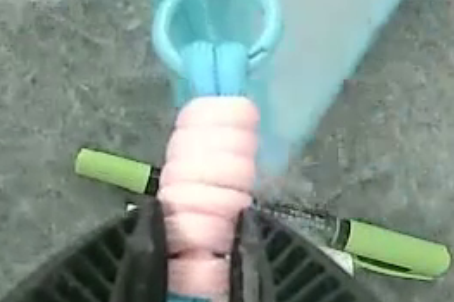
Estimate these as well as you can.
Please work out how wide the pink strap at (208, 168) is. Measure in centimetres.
1.6 centimetres
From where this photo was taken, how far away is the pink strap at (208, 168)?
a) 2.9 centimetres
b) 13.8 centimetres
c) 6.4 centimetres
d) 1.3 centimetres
b
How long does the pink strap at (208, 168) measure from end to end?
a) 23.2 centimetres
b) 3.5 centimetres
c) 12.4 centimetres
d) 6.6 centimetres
b
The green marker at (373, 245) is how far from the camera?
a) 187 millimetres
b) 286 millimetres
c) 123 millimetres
b
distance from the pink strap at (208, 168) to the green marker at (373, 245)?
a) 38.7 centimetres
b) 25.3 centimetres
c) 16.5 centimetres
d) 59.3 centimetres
c
